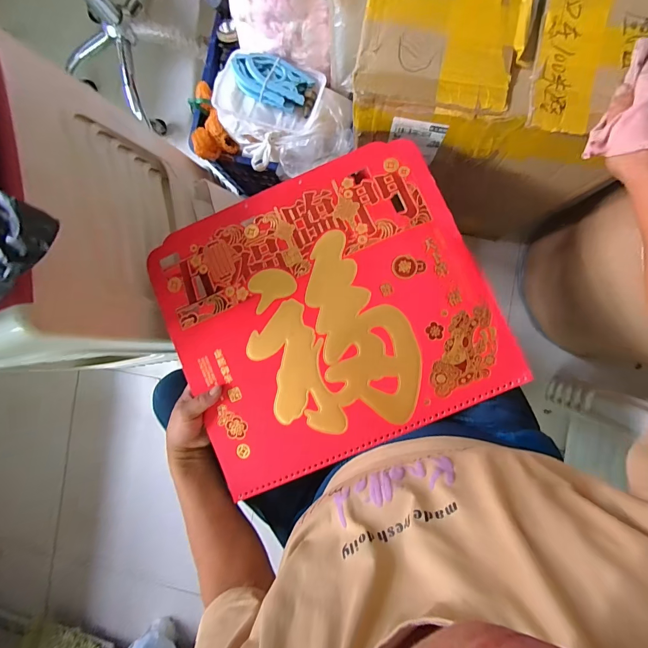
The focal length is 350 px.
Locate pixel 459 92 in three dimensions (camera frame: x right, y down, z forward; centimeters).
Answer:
(16.6, -28.4, 42.4)

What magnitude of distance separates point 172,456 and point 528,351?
0.888 meters

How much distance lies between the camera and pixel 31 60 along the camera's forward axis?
0.383 m

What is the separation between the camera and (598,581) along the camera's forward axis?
18.4cm

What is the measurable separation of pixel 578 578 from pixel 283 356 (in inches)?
13.56

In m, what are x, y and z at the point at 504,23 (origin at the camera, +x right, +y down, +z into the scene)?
(0.223, -0.372, 0.429)

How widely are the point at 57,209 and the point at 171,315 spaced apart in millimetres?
173

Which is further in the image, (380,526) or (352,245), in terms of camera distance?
(352,245)

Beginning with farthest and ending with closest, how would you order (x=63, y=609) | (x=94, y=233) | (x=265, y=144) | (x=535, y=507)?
(x=63, y=609)
(x=265, y=144)
(x=94, y=233)
(x=535, y=507)

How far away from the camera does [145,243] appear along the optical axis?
51.8 cm

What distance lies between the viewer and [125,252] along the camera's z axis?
0.474 m

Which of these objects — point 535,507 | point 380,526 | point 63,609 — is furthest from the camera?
point 63,609

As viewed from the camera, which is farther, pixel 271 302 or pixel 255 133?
pixel 255 133

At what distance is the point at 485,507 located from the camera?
0.263 metres

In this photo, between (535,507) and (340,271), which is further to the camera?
(340,271)

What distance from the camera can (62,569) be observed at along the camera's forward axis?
1.116 metres

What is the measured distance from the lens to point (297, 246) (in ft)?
1.539

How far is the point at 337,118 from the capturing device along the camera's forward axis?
67.1cm

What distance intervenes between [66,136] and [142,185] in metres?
0.126

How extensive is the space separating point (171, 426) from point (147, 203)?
33.9cm

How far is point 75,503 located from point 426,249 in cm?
132.2

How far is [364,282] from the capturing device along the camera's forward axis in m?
0.452

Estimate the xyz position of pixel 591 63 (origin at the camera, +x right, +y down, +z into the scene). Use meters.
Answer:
(0.323, -0.314, 0.417)
